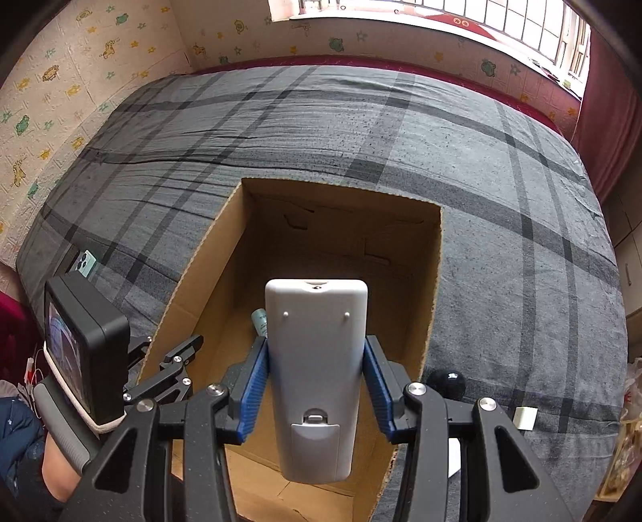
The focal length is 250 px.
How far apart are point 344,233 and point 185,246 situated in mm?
260

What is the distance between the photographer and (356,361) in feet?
0.352

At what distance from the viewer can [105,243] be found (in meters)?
0.391

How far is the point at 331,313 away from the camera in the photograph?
105 millimetres

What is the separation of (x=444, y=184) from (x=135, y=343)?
48.3 cm

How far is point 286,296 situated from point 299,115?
1.847ft

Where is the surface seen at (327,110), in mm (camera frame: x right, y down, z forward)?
(26, -404, 496)

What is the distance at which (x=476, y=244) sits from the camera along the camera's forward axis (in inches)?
12.17

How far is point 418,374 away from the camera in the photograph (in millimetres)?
149

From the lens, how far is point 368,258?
1.015ft

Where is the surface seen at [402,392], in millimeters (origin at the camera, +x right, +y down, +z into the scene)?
(31, 41, 79)

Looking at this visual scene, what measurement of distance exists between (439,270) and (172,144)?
2.327ft

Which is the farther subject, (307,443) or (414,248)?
(414,248)

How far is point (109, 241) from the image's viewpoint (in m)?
0.392

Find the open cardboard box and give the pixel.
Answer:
[432,280]

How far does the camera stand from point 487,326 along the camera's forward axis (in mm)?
257

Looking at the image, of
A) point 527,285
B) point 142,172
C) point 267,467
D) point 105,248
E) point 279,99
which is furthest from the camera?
point 279,99

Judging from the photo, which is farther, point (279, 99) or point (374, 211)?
point (279, 99)
